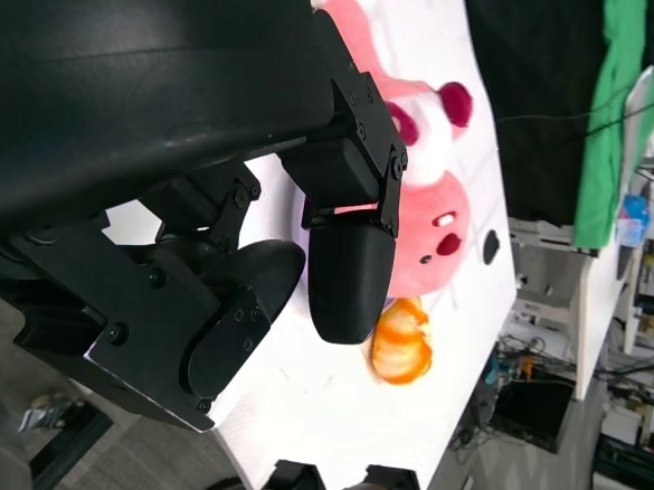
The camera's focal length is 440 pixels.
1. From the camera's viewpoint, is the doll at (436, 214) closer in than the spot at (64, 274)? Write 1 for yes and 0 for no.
0
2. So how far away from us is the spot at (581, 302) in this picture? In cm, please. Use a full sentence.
The spot at (581, 302) is at a depth of 115.3 cm.
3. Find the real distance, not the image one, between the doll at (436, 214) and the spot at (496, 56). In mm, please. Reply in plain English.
Straight-line distance, the doll at (436, 214) to the spot at (496, 56): 636 mm.
